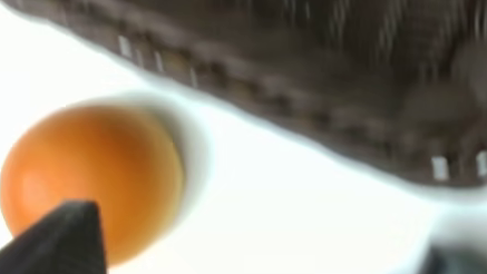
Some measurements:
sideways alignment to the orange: Left 7.5 centimetres
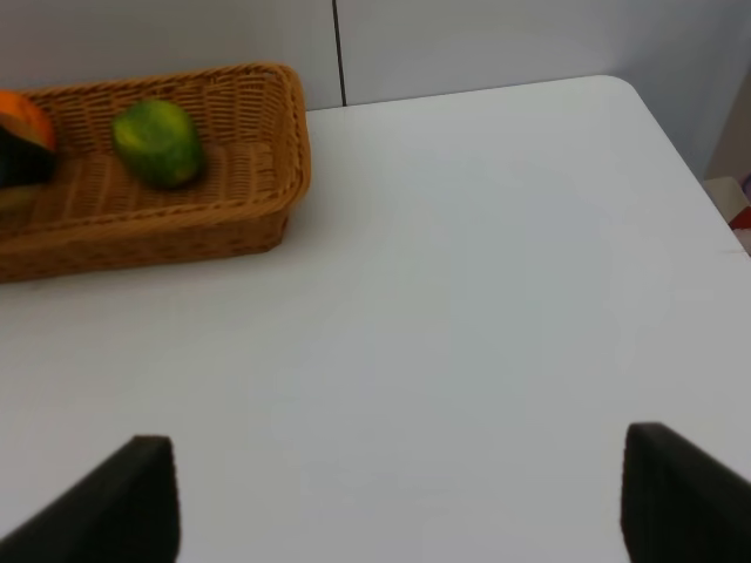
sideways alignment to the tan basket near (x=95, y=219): Left 19.2 centimetres
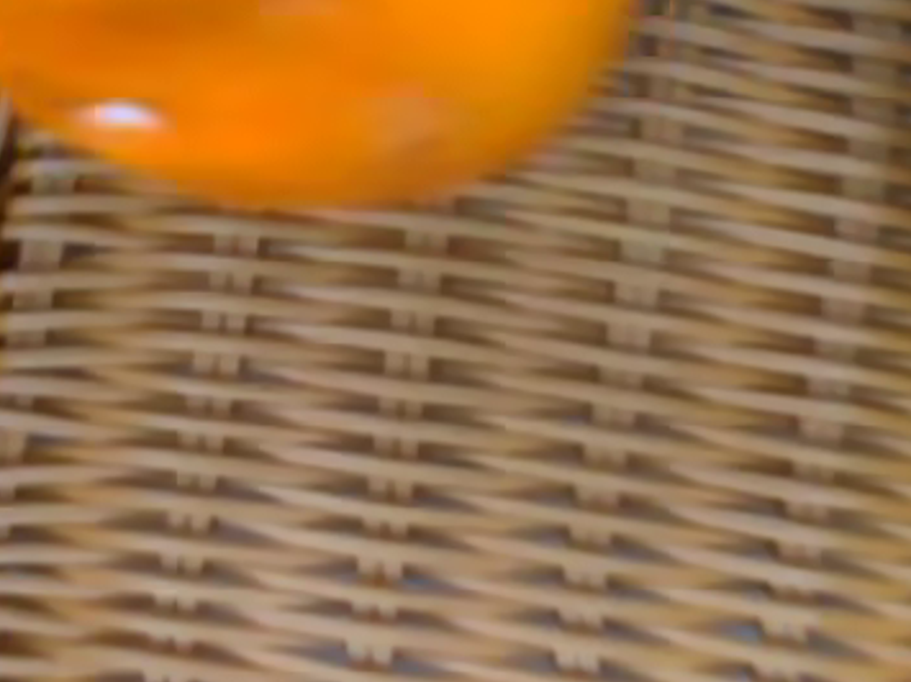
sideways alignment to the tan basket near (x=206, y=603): Left 2.2 centimetres
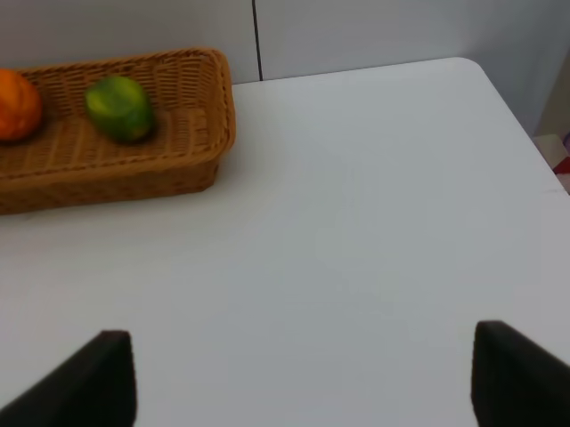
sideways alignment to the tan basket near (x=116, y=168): Left 15.0 centimetres
